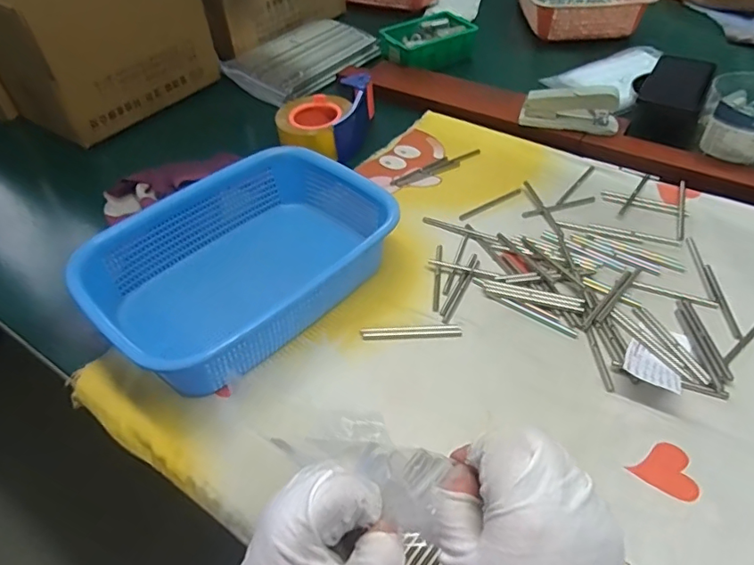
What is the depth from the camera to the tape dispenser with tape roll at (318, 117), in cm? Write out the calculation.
Opposite edges: (274, 116), (373, 116)
Actual size parallel to the image plane ~ 13.8 cm
Size in the image = 373 - 274 = 99 px
Focal length ~ 520 px
Distance = focal length * actual size / size in the image = 520 * 13.8 / 99 = 72.5 cm
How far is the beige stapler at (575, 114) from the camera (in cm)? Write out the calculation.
Opposite edges: (522, 106), (618, 109)
Actual size parallel to the image plane ~ 12.6 cm
Size in the image = sqrt((618 - 522)**2 + (109 - 106)**2) = 96 px
Distance = focal length * actual size / size in the image = 520 * 12.6 / 96 = 68.2 cm
